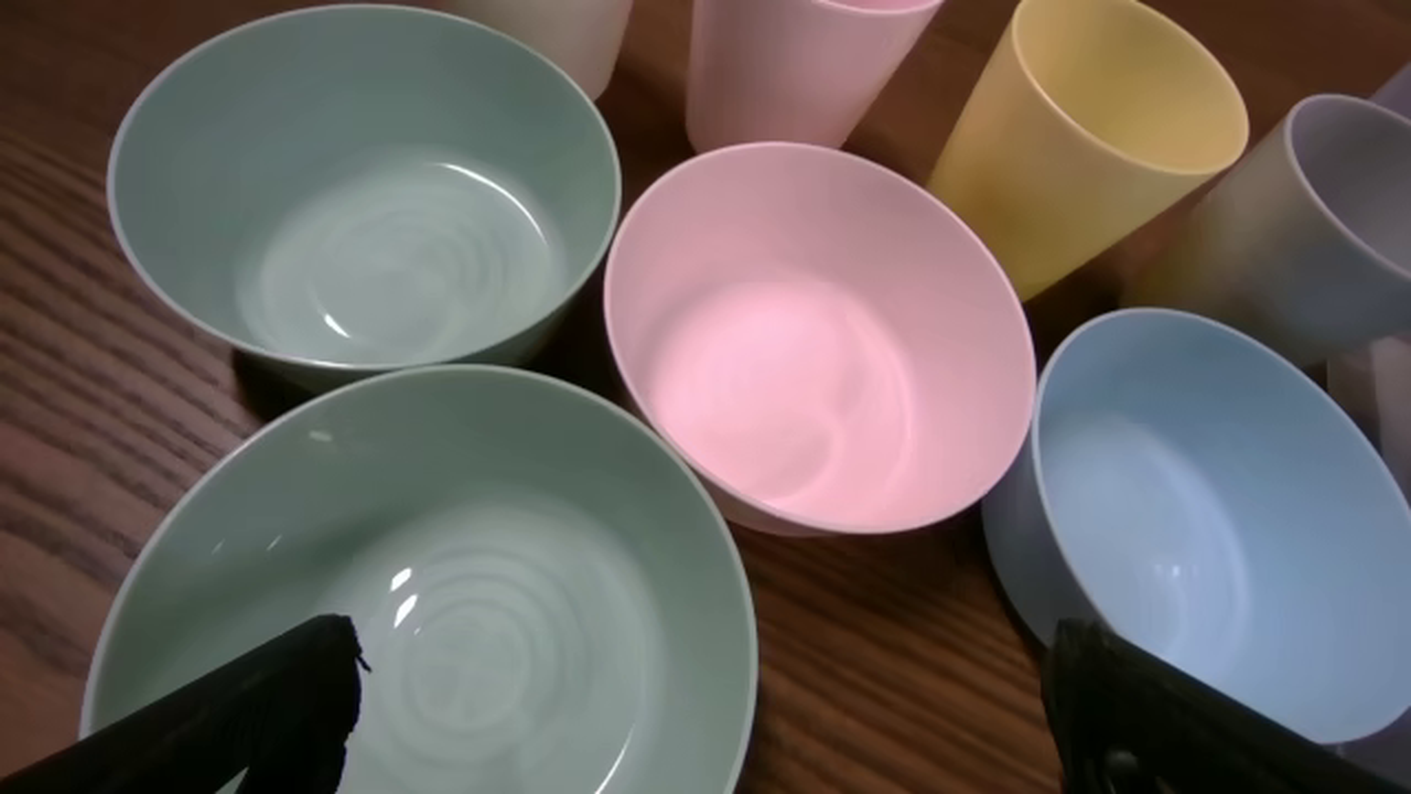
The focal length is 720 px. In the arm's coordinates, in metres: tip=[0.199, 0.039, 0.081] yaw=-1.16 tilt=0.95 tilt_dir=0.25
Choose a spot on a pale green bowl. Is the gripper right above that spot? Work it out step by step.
Pale green bowl: at (457, 506)
Spot straight below the gripper: (621, 704)
Offset right in the picture ≈ -0.047 m
Offset up in the picture ≈ 0.047 m
Picture right, in the arm's axes = (cos(yaw), sin(yaw)) = (cos(-1.16), sin(-1.16)) = (0.399, -0.917)
Picture up, in the arm's axes = (-sin(yaw), cos(yaw)) = (0.917, 0.399)
Move = offset right × picture right + offset up × picture up = -0.047 × (0.399, -0.917) + 0.047 × (0.917, 0.399) = (0.024, 0.062) m
Goal = tip + move = (0.199, 0.039) + (0.024, 0.062) = (0.223, 0.101) m
Distance to move = √(0.024² + 0.062²) = 0.066 m
Lined up (within 0.02 m)? 0.066 ≥ 0.02, so no
